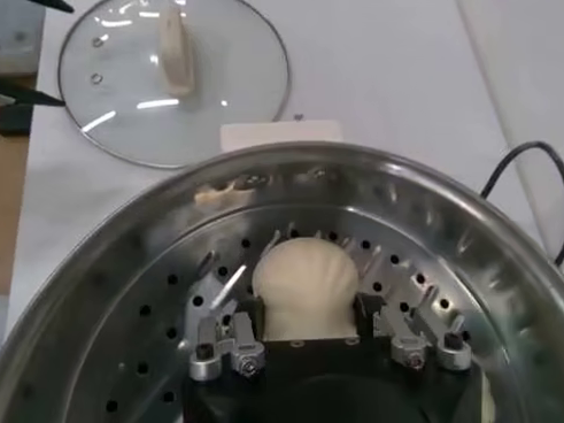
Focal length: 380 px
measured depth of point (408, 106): 51.0 cm
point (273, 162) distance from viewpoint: 22.2 cm
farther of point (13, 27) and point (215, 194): point (13, 27)
